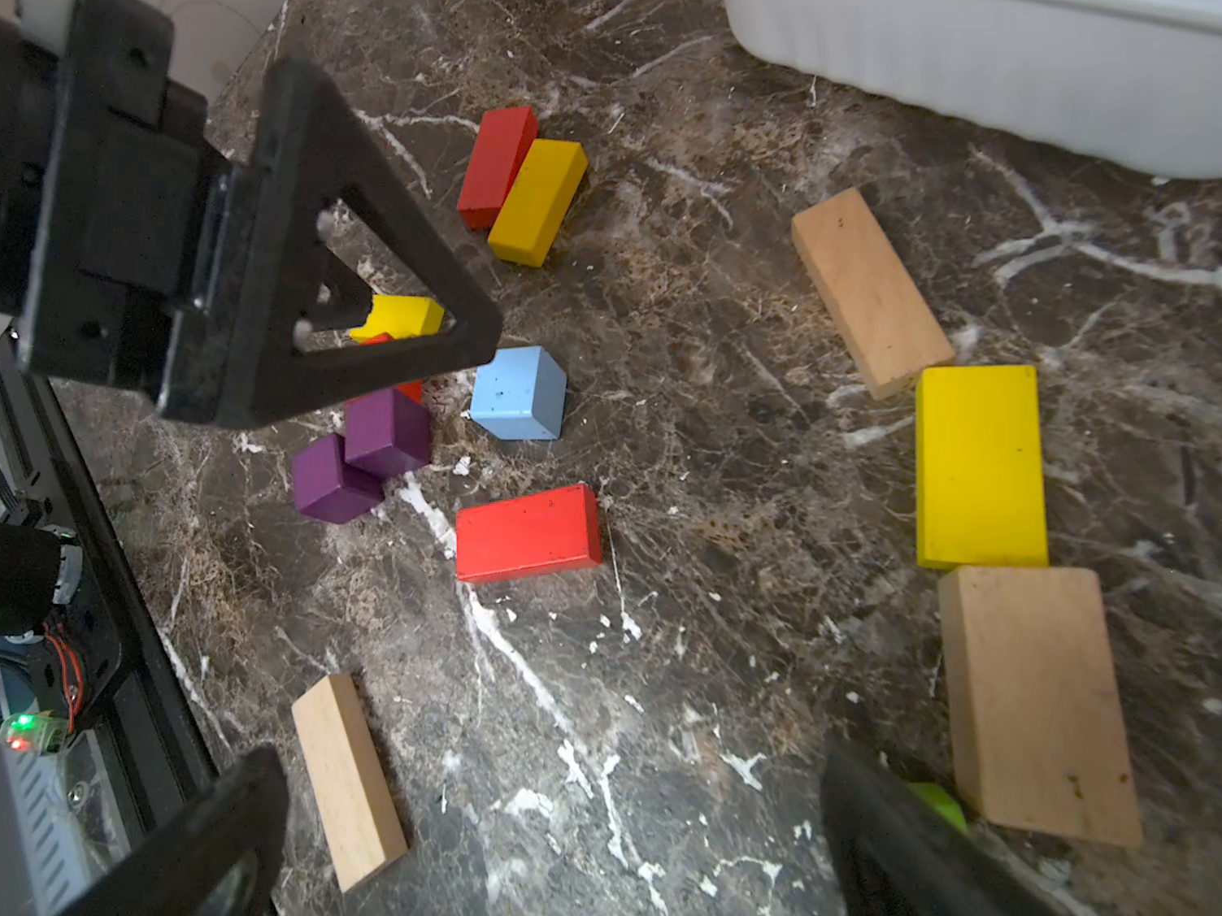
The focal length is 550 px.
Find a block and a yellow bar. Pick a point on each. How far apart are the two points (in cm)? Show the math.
Block: pixel (1039, 743), depth ≈ 13.5 cm
Yellow bar: pixel (541, 194), depth ≈ 27.3 cm
Gap across the image ≈ 22.8 cm
Depth gap = 27.3 - 13.5 = 13.8 cm
Distance = √(gap across the image² + depth gap²) = √(22.8² + 13.8²) = 26.7 cm
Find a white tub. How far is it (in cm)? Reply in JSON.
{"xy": [1175, 79], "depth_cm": 15.0}
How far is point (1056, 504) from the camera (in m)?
0.17
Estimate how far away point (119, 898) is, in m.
0.06
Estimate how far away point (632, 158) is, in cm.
27.4
